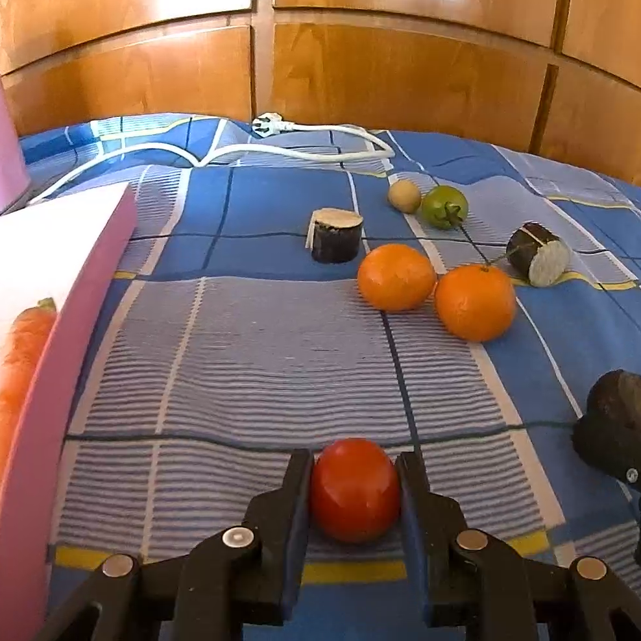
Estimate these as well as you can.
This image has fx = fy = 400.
Question: How far should the jaws open to grab the small orange fruit @ (396,278), in cm? A rough figure will do.
Answer: 4

Question: What distance separates the red tomato from the camera, in cm? A rough figure will do.
Answer: 10

Question: Checking: how far is the small orange fruit @ (396,278) from my camera right now, in cm? A rough figure will do.
Answer: 18

